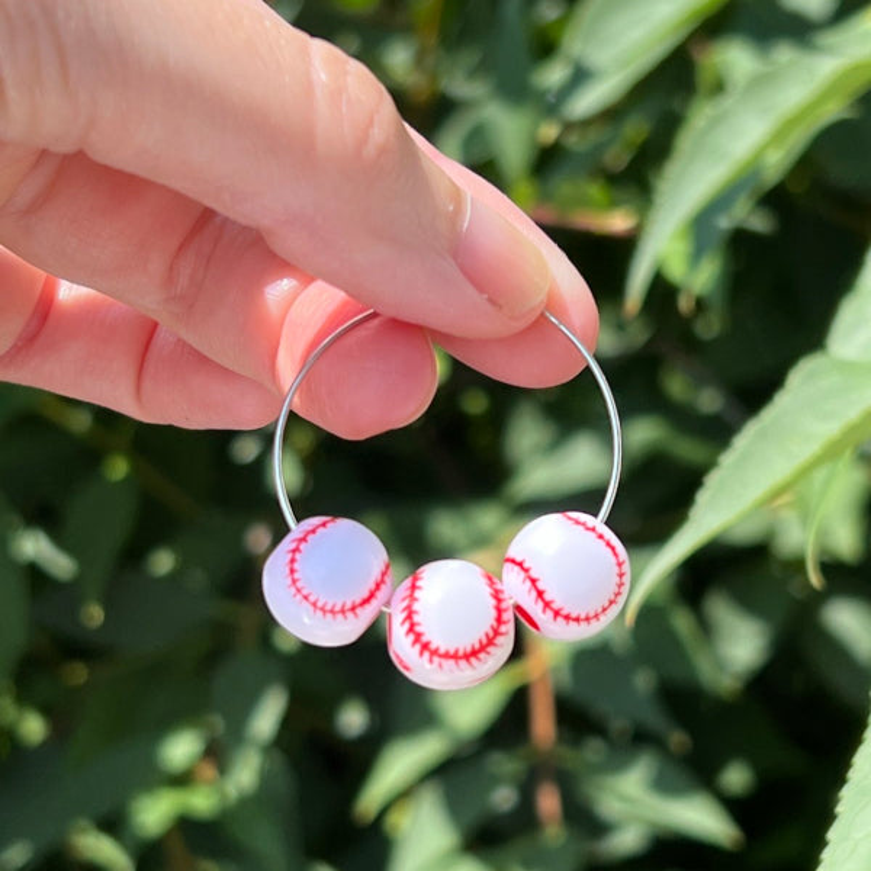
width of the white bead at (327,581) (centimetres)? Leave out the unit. 1.2
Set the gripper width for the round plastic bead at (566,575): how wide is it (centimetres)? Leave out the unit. 1.2
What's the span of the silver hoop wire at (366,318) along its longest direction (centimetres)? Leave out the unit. 3.3
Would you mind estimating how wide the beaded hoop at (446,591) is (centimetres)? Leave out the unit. 3.4
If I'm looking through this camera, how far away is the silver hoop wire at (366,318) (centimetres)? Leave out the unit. 22.4
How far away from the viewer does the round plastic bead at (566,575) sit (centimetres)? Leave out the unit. 21.0
